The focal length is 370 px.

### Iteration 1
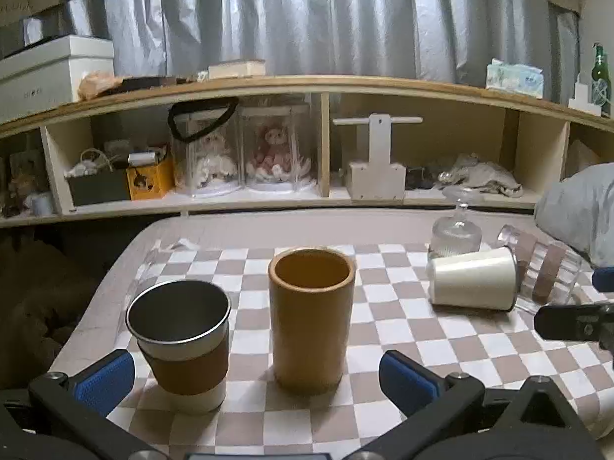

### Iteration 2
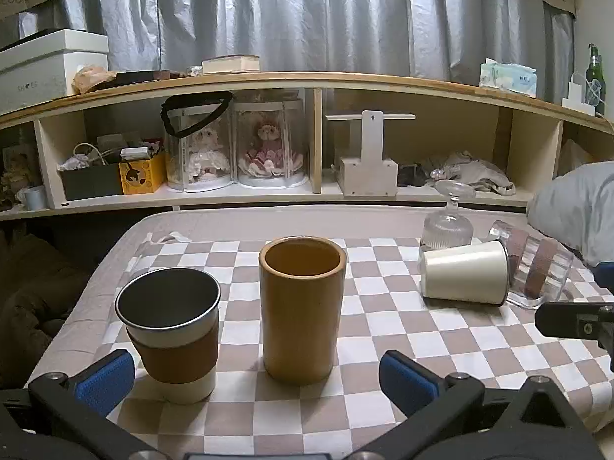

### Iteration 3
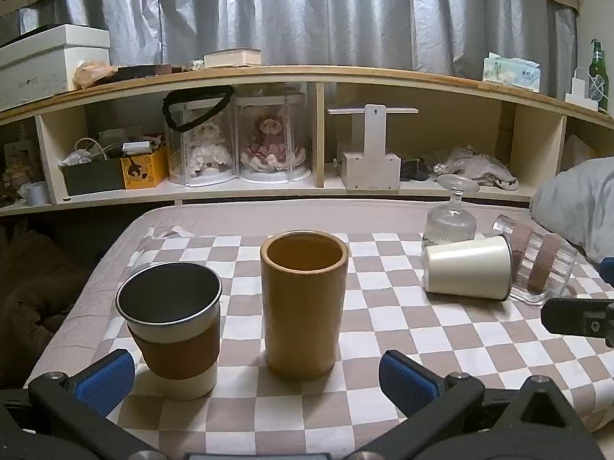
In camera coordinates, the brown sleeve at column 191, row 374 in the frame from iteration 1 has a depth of 282 mm.
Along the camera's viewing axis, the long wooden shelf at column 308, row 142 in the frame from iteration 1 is 869 mm out.
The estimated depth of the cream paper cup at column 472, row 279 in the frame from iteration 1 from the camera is 383 mm.
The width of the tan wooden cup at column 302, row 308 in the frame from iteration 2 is 67 mm.
